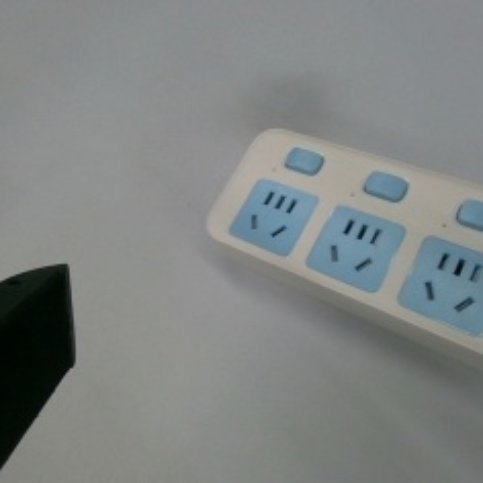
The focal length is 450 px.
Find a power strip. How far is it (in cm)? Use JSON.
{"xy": [398, 240], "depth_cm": 18.8}
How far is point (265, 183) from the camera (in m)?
0.220
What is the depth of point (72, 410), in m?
0.231
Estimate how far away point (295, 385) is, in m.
0.204
